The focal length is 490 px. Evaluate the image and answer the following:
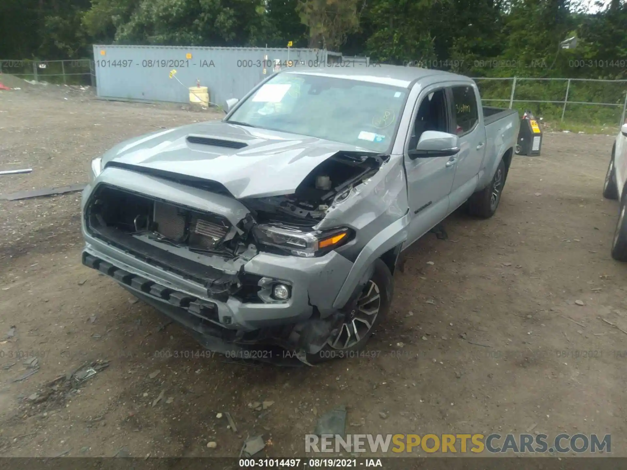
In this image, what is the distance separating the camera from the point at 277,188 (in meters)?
2.76

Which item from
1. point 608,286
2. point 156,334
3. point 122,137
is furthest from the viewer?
point 122,137

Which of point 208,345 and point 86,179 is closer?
point 208,345

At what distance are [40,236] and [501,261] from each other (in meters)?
4.90

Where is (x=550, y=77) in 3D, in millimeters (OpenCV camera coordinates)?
(9458, -6281, 19641)

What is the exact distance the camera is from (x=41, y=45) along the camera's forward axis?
3256 centimetres

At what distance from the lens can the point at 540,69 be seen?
20.6 metres

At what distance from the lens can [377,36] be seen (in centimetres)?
2522

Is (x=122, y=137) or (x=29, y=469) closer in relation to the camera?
(x=29, y=469)

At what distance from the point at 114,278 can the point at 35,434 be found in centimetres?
97

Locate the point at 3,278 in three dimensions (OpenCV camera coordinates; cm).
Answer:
(-271, 38, 430)

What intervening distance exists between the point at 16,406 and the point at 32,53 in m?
37.1

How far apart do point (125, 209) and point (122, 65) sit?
1951 cm

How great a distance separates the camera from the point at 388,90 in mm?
4109

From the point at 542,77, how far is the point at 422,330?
62.9 ft

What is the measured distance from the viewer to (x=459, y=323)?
410cm

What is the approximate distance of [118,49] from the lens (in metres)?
20.6

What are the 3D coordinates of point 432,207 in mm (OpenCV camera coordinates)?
(1057, -241, 4363)

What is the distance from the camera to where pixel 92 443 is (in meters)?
2.69

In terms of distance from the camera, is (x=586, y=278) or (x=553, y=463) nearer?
(x=553, y=463)

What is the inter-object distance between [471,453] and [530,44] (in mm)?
23280

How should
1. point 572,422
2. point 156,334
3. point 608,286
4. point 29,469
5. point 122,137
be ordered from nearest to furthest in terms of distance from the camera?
point 29,469, point 572,422, point 156,334, point 608,286, point 122,137

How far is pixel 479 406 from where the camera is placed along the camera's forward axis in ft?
10.4
